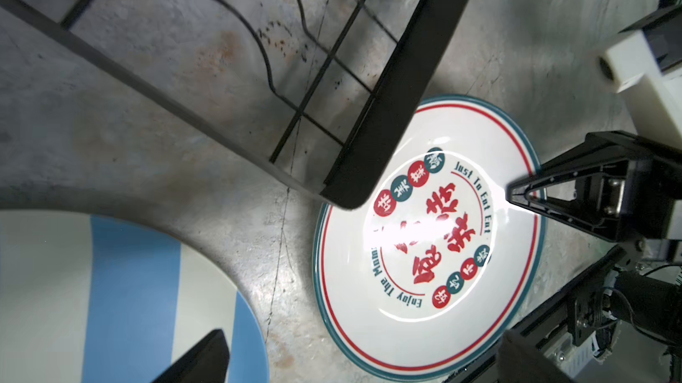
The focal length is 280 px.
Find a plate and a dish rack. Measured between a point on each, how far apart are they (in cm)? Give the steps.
Plate: at (425, 267), depth ~ 22.5 cm
Dish rack: at (327, 8), depth ~ 16.5 cm
Difference across the image ~ 17.5 cm
Depth difference = 22.5 - 16.5 = 6.0 cm
Distance = sqrt(difference across the image**2 + depth difference**2) = sqrt(17.5**2 + 6.0**2) = 18.5 cm
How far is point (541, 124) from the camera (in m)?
0.301
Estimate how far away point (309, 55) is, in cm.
16.5
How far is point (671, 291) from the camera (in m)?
0.335
